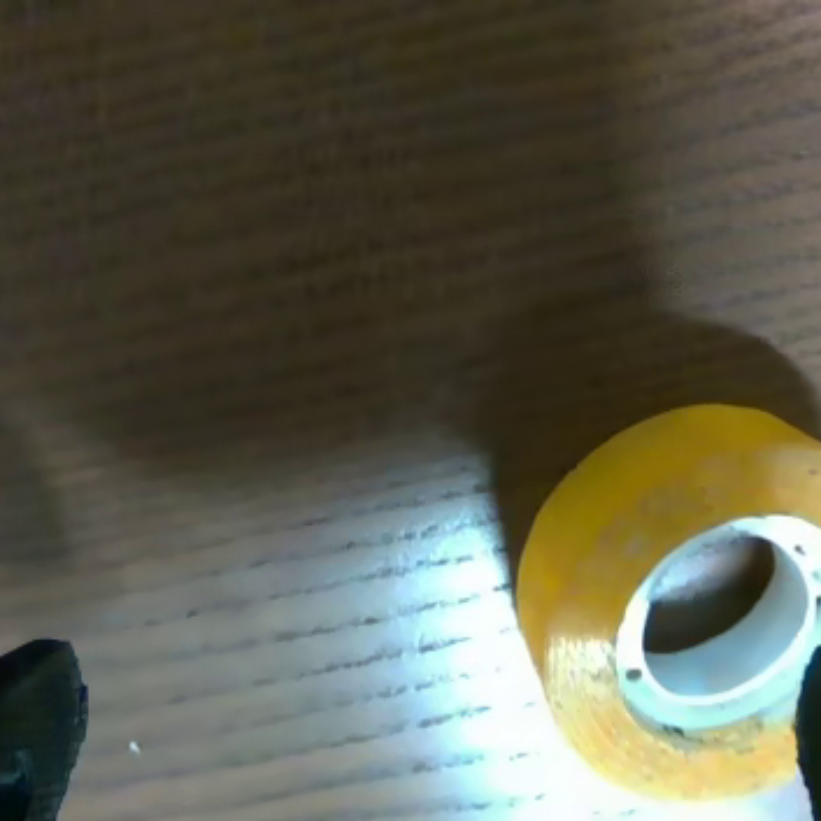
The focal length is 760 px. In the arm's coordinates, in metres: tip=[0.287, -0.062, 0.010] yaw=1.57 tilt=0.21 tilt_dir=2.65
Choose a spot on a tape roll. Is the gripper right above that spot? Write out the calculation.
Tape roll: at (729, 591)
Where the gripper would land: (407, 593)
Error right in the picture ≈ 0.053 m
Error up in the picture ≈ -0.001 m
Picture right, in the arm's axes = (cos(yaw), sin(yaw)) = (cos(1.57), sin(1.57)) = (0.001, 1.000)
Picture up, in the arm's axes = (-sin(yaw), cos(yaw)) = (-1.000, 0.001)
Move = error right · picture right + error up · picture up = 0.053 · (0.001, 1.000) + (-0.001) · (-1.000, 0.001) = (0.001, 0.053) m
Target = tip + move = (0.287, -0.062) + (0.001, 0.053) = (0.288, -0.009) m
Length of the move = √(0.001² + 0.053²) = 0.053 m
Lined up (within 0.02 m)? 0.053 ≥ 0.02, so no
